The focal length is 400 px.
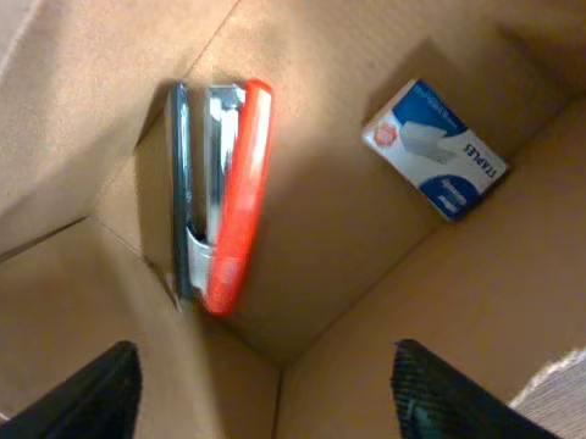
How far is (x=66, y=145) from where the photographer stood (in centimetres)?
12.6

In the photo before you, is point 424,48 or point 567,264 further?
point 424,48

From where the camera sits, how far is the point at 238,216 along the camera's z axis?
16.5cm

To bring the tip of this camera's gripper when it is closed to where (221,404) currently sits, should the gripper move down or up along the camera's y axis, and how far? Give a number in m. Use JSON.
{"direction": "down", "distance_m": 0.042}

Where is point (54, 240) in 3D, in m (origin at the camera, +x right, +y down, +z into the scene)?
(-0.102, 0.009, 0.163)

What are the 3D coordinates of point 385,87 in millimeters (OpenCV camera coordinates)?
(39, -56, 169)

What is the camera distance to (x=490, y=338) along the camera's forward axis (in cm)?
11.1

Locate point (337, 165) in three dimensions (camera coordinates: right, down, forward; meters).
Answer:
(0.020, -0.024, 0.180)

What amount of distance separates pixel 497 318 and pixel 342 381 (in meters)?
0.07

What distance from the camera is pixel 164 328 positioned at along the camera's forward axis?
171 millimetres

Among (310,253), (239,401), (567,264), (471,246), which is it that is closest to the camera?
(567,264)

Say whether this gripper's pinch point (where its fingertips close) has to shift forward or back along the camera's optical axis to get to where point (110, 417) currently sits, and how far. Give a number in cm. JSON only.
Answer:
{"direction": "back", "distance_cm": 1.9}

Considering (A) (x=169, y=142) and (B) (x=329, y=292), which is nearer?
(A) (x=169, y=142)

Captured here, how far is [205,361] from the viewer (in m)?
0.17

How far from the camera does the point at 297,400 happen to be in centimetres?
17.6

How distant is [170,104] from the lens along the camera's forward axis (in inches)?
6.25

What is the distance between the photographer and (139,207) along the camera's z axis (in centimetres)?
19.3

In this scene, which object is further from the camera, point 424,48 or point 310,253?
point 310,253

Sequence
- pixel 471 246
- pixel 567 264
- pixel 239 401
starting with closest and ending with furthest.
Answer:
1. pixel 567 264
2. pixel 471 246
3. pixel 239 401

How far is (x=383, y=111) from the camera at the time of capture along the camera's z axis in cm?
16.6

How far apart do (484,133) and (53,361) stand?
0.18 meters

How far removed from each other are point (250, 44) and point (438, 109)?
0.08m

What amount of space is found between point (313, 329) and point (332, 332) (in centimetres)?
1.3

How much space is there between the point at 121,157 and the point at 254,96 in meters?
0.07

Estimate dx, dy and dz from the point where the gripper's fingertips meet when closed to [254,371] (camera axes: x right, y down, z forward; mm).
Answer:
(-13, 41, 100)

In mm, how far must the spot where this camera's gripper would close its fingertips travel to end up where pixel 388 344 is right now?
69

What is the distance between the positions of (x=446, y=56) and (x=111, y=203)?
0.17 metres
